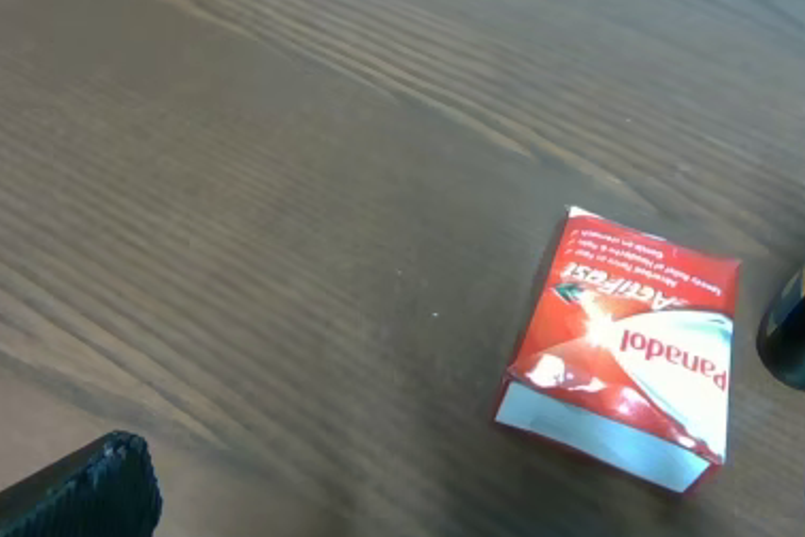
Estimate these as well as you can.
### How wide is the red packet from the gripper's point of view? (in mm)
I'd put it at 68 millimeters.

